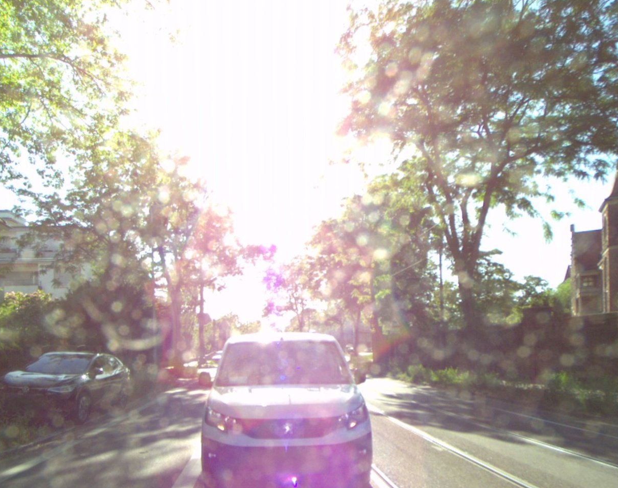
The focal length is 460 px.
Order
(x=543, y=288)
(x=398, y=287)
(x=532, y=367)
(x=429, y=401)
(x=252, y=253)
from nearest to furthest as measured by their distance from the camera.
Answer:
(x=429, y=401)
(x=532, y=367)
(x=252, y=253)
(x=398, y=287)
(x=543, y=288)

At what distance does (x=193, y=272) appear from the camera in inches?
1563

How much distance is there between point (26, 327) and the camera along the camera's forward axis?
20.3 metres

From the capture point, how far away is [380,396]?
14930 mm

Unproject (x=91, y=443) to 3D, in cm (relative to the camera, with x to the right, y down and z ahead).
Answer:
(-418, 374, 800)

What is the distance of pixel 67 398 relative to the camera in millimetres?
9032

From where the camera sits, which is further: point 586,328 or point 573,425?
point 586,328

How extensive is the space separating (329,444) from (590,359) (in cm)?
1395

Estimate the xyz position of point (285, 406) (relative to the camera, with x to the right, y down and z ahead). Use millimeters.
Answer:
(-249, 1647, 4518)

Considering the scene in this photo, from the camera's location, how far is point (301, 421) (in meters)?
4.14

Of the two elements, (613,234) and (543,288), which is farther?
(543,288)

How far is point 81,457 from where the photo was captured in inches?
271

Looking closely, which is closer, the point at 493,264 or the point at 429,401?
the point at 429,401

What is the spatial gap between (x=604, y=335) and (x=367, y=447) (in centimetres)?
1300

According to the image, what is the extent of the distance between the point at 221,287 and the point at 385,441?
3387 cm

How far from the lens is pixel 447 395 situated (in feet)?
50.2

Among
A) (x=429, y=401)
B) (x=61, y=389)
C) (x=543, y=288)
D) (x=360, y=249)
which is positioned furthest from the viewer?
(x=543, y=288)

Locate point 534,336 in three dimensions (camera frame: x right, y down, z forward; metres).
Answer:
(8.40, 3.48, 17.56)

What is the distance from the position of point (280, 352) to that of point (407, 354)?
93.2 feet

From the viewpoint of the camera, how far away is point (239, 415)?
427cm

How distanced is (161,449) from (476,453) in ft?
17.1

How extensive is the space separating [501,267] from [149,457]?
44.4 meters

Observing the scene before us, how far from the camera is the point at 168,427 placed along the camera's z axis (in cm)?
959
